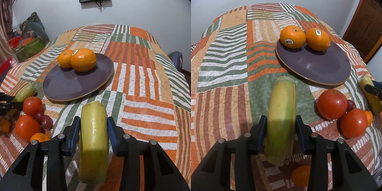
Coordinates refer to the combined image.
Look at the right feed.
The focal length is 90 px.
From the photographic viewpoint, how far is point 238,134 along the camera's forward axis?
106 millimetres

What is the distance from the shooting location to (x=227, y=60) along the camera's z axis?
6.78 inches

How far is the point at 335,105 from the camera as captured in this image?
0.365 feet

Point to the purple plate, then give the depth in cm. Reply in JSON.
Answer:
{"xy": [312, 66], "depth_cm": 18.2}

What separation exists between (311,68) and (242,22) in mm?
331

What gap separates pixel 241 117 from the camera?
0.118 metres

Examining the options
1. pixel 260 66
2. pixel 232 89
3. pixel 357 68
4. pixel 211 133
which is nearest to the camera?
pixel 211 133

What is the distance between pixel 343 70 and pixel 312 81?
0.324 feet

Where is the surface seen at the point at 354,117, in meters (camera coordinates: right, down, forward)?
(0.099, 0.031, 0.101)

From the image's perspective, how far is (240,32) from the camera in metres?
0.228

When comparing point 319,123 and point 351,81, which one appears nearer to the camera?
point 319,123

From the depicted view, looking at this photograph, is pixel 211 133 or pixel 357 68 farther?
pixel 357 68

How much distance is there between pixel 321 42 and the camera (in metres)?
0.171

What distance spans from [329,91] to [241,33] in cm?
31.4

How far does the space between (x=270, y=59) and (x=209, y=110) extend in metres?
0.152

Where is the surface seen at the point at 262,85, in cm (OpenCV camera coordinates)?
(-4.0, -1.8, 14.9)

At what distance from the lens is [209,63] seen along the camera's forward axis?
145mm

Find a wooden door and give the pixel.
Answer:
[370, 26]

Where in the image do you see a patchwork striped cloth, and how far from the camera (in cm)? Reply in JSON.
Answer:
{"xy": [222, 73], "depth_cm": 15.4}

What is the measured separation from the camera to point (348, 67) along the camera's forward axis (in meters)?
0.183
